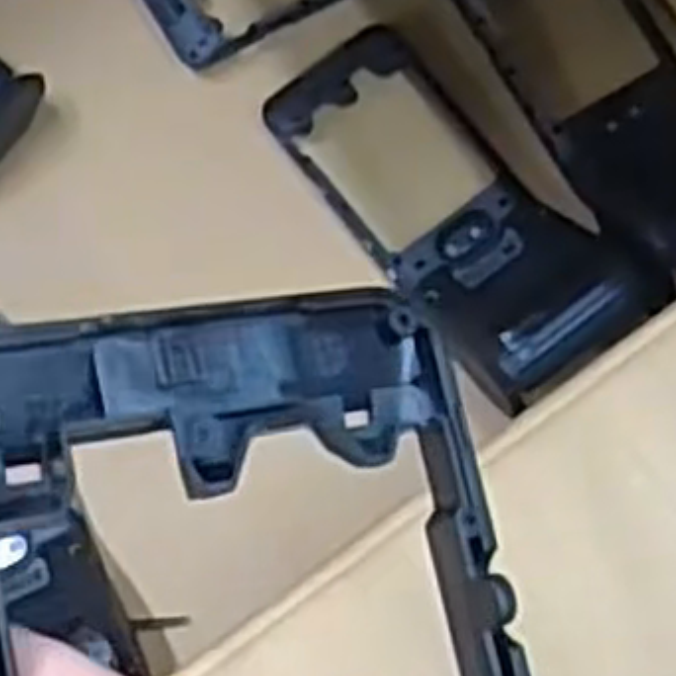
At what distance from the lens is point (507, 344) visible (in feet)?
1.785

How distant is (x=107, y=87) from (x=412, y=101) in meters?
0.133

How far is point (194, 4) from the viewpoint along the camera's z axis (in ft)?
2.029

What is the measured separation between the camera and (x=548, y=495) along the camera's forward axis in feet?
1.419

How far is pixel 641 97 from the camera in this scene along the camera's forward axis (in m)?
0.614

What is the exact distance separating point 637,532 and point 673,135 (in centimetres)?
22.8

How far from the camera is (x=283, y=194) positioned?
1.993 feet

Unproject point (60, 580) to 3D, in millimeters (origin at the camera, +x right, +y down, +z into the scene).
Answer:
(-108, 95, 558)

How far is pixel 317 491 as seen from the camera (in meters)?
0.563

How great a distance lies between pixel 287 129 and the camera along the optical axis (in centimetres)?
61.4

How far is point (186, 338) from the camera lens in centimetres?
17.9

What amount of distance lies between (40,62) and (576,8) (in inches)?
9.40

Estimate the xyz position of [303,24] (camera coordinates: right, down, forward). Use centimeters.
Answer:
(-1.5, -14.0, 62.9)

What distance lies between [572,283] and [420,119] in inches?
4.35

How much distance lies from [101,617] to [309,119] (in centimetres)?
22.8

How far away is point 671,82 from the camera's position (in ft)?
2.016

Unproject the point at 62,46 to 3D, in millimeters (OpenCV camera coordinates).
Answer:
(-121, -128, 625)
